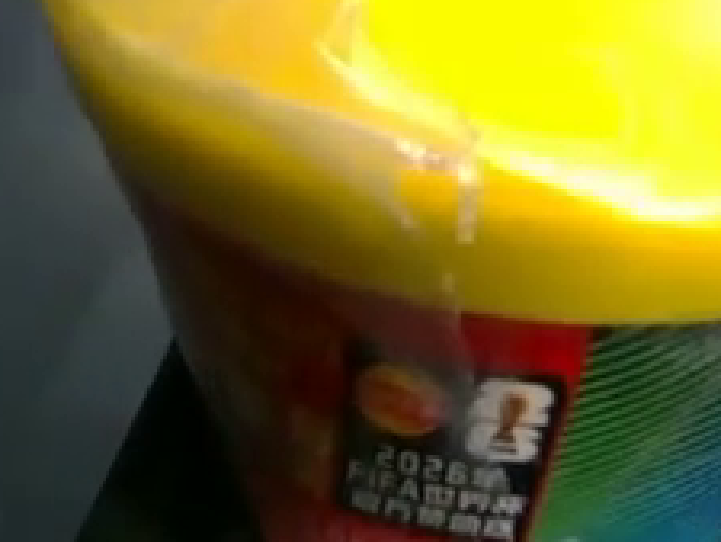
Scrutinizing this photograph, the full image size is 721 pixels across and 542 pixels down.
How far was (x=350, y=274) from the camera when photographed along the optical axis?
50mm

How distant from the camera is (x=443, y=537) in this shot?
0.064m

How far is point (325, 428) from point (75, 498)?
0.215 m

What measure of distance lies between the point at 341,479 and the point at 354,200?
2.2 cm

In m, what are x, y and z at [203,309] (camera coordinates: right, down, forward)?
(-0.009, 0.002, 0.061)

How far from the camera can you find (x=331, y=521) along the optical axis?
0.066 meters

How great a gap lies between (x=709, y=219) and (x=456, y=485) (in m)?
0.022

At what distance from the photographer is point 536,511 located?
62 mm

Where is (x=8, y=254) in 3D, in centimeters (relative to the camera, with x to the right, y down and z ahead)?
(-10.4, -0.4, 30.9)

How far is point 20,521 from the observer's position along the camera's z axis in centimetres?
25.3

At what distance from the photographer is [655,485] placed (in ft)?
0.202

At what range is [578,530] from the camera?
6.3cm

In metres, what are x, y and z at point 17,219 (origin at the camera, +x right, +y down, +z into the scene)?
(-0.104, -0.015, 0.319)

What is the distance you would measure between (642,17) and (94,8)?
0.028 meters

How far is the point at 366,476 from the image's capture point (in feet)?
0.202

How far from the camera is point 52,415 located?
0.898ft
